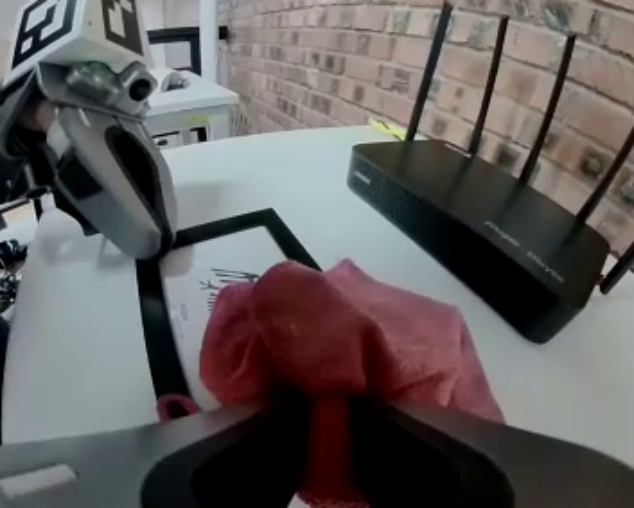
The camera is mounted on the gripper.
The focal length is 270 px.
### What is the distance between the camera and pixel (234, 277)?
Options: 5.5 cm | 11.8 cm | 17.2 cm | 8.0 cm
17.2 cm

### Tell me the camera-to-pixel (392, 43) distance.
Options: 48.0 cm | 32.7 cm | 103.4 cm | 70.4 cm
48.0 cm

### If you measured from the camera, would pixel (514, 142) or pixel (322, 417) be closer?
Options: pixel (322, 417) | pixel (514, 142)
pixel (322, 417)

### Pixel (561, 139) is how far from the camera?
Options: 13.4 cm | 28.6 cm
28.6 cm

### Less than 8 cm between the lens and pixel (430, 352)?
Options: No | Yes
No

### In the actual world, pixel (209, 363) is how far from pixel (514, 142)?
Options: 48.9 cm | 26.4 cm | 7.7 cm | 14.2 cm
48.9 cm

